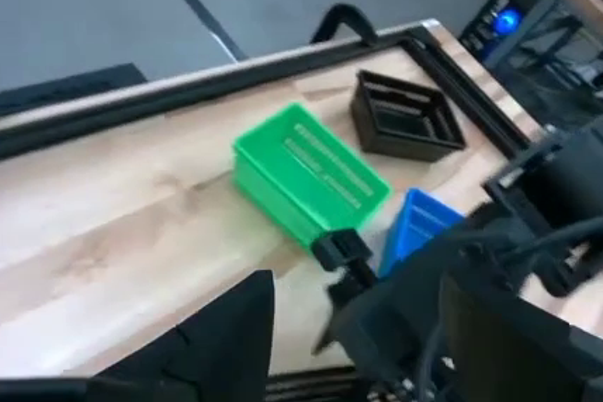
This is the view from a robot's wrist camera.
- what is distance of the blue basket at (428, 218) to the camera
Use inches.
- 21.5in.
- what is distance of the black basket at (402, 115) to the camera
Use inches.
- 27.3in.
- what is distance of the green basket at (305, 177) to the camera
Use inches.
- 21.5in.
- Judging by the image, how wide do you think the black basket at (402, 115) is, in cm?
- 16.7cm.
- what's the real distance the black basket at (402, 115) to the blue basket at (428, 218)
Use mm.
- 213mm.
